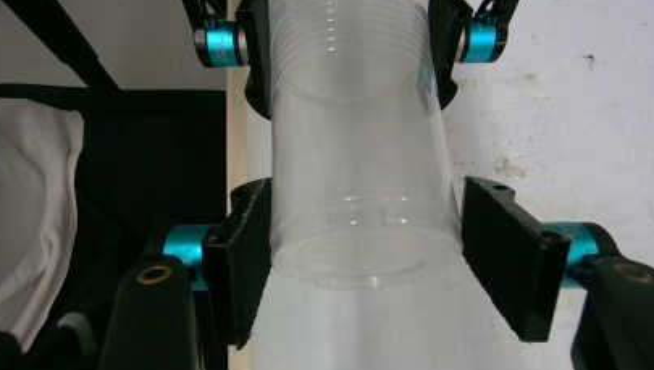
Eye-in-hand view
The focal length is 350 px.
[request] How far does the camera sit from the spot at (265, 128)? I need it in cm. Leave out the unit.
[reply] 25.1
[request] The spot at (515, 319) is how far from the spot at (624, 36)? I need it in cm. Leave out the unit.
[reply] 29.9
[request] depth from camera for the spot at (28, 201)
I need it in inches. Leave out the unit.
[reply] 13.0
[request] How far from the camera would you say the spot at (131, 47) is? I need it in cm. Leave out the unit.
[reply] 104.0
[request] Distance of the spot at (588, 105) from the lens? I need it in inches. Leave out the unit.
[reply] 9.7
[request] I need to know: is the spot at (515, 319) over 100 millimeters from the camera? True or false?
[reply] false
